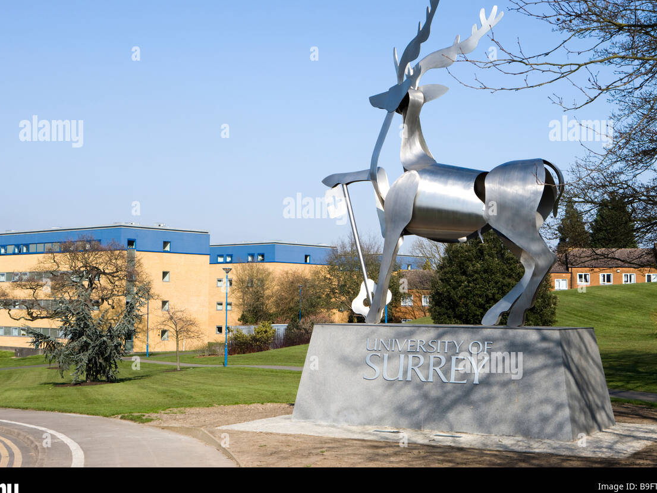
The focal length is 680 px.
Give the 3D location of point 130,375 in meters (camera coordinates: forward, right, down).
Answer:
(30.81, -8.97, 5.85)

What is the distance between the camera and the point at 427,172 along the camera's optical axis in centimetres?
1318

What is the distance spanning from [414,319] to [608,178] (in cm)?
4310

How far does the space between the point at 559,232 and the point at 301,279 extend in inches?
2217

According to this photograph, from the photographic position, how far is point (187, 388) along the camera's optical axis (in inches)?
930

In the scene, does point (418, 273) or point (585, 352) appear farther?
point (418, 273)

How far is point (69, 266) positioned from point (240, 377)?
28158 millimetres

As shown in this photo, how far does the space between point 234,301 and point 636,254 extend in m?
57.3

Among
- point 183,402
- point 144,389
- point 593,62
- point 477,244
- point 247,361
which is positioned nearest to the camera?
point 593,62

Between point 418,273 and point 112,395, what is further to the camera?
point 418,273

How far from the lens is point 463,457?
33.0 feet

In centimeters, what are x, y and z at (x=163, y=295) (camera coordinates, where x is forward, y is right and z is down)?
(6397, -1551, 464)

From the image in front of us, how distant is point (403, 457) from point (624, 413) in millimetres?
7578

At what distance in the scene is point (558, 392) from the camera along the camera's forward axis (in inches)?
450

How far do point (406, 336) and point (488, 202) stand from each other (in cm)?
299

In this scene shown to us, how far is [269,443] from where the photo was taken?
1111 cm

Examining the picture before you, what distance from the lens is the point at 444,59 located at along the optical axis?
13.4 meters

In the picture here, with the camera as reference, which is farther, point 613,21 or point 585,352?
point 585,352

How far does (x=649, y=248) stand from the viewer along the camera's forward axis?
54.4ft

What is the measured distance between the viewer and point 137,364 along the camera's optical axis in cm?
3590

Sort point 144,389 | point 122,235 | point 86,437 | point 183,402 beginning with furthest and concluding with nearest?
1. point 122,235
2. point 144,389
3. point 183,402
4. point 86,437

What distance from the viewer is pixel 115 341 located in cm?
2613

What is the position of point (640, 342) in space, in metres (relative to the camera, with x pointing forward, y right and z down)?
(36.76, 16.63, 5.10)
